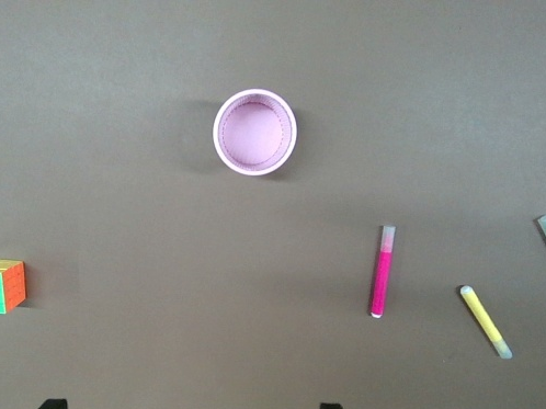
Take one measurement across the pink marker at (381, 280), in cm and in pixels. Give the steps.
Physical size ≈ 13.0 cm
Edges: (376, 317), (389, 226)
Size in pixels = √((389 − 376)² + (317 − 226)²) = 92 px
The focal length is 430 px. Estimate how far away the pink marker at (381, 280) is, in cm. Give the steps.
Distance = focal length × physical size ÷ size in pixels = 430 × 13.0 ÷ 92 = 60.8 cm
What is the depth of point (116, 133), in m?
0.557
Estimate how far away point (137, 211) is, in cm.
58.6
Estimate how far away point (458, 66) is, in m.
0.514
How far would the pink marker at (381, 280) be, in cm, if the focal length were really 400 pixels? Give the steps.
Distance = focal length × physical size ÷ size in pixels = 400 × 13.0 ÷ 92 = 56.5 cm
